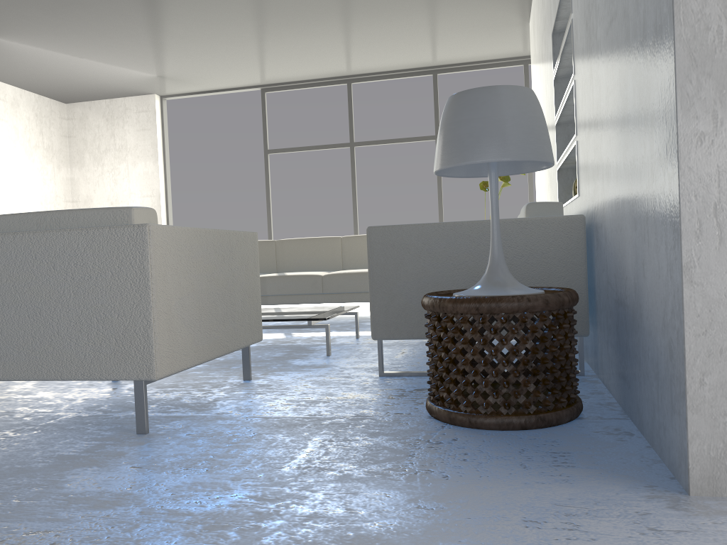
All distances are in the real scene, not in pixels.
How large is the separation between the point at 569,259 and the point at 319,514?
1.46 metres

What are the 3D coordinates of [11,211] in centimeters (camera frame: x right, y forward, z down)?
(-376, 673, -66)

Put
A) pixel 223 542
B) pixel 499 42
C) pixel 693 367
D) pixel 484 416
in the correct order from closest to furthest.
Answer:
pixel 223 542
pixel 693 367
pixel 484 416
pixel 499 42

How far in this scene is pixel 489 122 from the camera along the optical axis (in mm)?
1697

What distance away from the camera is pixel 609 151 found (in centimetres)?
187

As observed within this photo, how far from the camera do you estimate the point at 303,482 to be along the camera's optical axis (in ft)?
4.38

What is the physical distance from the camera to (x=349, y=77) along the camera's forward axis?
6999 mm

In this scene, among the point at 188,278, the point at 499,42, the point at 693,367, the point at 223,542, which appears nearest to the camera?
the point at 223,542

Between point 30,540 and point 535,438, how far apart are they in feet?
3.68

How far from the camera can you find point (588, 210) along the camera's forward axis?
237 centimetres

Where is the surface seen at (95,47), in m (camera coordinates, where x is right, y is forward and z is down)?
(-2.45, 5.76, -2.06)

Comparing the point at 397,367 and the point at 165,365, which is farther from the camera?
the point at 397,367

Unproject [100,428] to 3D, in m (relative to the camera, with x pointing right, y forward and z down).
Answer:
(-0.78, 1.87, 0.46)

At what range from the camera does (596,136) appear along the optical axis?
6.92 ft

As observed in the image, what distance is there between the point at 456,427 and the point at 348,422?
1.03 ft

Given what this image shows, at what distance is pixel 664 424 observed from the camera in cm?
134

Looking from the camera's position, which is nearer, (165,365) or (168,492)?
(168,492)

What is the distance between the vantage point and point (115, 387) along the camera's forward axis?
251 cm

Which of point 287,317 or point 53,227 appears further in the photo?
point 287,317

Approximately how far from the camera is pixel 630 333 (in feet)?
5.44

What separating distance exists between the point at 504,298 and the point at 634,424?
480mm

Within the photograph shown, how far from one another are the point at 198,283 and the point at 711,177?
4.78ft

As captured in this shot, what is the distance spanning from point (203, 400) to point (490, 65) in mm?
5586
